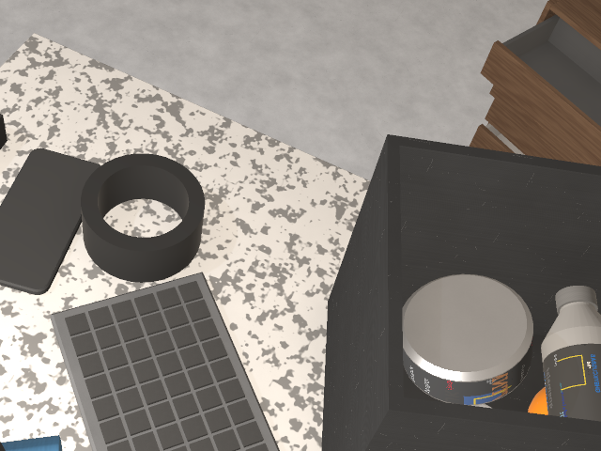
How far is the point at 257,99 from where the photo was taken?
2.093m

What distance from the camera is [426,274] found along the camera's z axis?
2.326 ft

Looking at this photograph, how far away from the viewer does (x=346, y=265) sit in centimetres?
69.1

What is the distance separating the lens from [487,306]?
56.1 cm

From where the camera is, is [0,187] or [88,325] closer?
[88,325]

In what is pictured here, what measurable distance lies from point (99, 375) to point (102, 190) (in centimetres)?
16.3

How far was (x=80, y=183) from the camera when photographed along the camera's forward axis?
0.787 m

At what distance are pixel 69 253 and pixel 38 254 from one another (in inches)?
1.08

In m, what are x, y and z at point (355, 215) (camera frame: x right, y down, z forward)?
(0.052, -0.009, 0.826)

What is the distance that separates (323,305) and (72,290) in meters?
0.213

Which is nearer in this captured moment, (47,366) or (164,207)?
(47,366)

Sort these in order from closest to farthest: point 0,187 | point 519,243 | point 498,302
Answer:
point 498,302 < point 519,243 < point 0,187

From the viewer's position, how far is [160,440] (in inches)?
25.70

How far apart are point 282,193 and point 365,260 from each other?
0.780 ft

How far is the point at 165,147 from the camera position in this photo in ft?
2.747

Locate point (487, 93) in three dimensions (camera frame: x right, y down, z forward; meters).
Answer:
(0.478, -0.336, 2.232)

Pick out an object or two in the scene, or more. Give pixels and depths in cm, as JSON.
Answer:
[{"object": "can", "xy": [467, 339], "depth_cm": 54.6}]

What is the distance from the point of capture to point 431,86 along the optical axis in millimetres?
2213
